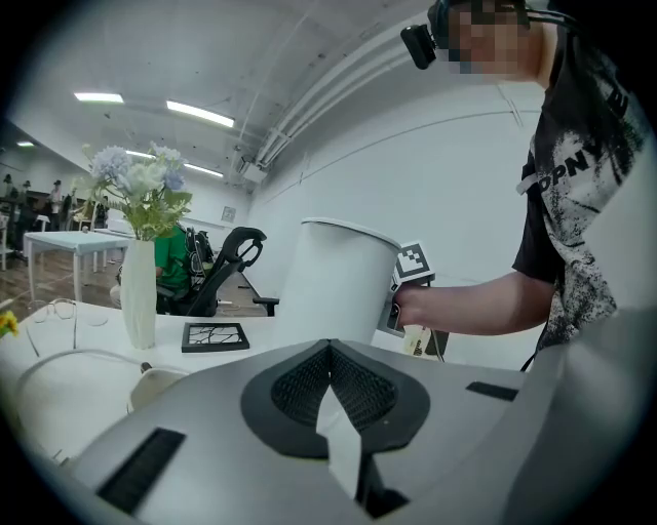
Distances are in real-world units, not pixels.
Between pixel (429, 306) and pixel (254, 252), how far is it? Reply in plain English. I get 4.17 m.
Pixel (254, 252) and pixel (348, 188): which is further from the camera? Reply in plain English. My answer is pixel (254, 252).
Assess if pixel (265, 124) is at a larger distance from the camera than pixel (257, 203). no
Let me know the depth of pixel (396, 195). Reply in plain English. Around 1.01 m.
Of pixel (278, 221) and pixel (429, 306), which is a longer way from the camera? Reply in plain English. The farther one is pixel (278, 221).
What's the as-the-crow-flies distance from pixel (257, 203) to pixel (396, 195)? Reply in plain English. ~4.62 m
